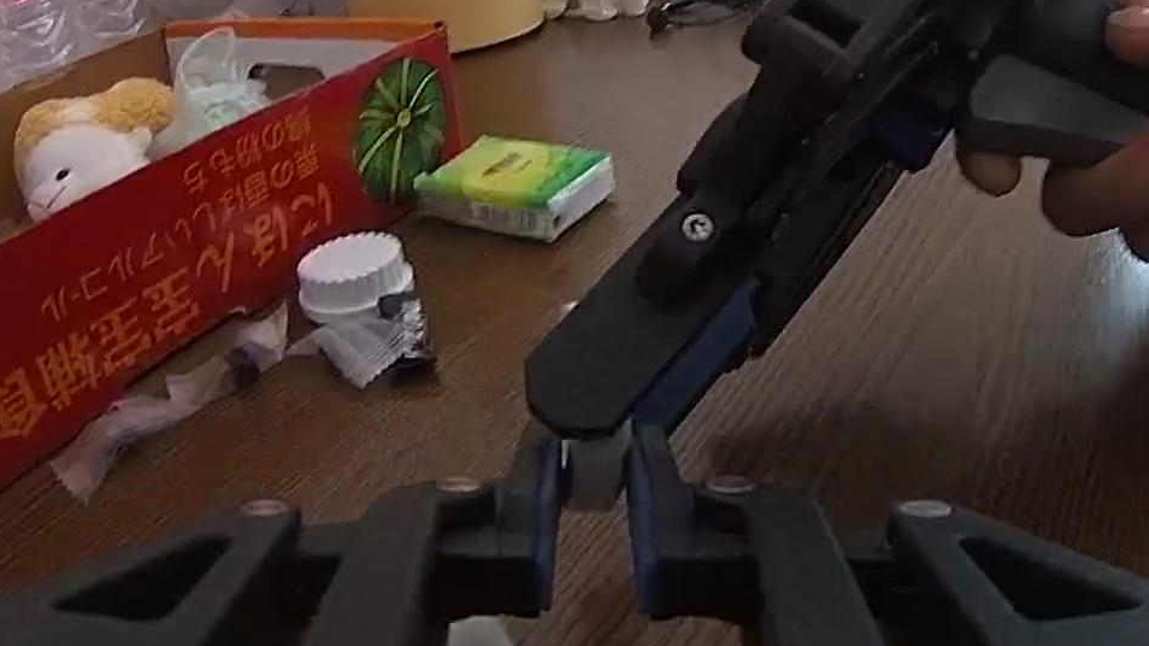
Operator: Suppose a toss meant for the white-capped jar hit the plush toy instead. Did it go wide to the left or right of the target, as seen by the camera?
Robot: left
Operator: To set a sponge in the opposite half of the image from the part of the red box at 34,310, should the robot put it in the left or right half?
Robot: right
Operator: Scanning the photo from the right edge inward, does the green tissue pack show up later than the plush toy?
Robot: no
Operator: Which side, right or left, should the arm veer to deliberately nudge the white-capped jar?
Robot: left
